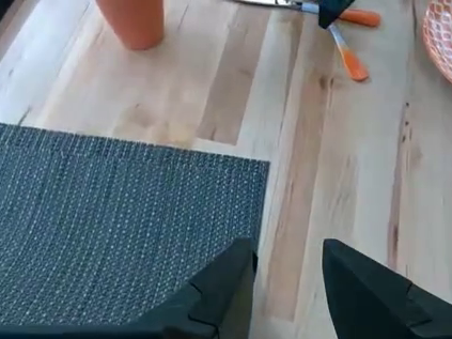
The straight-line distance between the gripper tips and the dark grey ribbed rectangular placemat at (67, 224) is 28.0 cm.
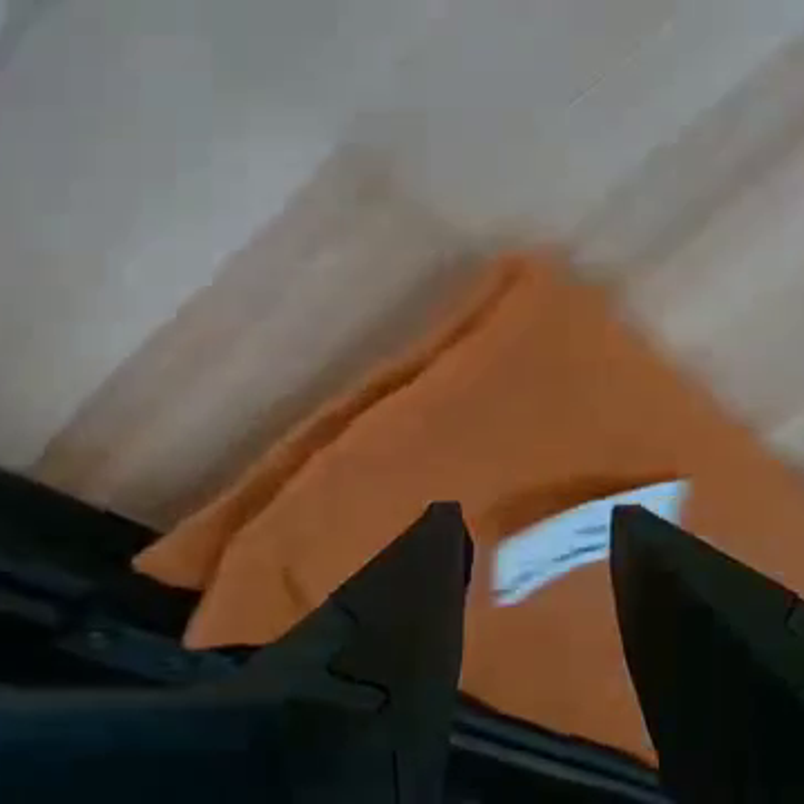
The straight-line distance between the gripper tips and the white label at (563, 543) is 7.8 cm.
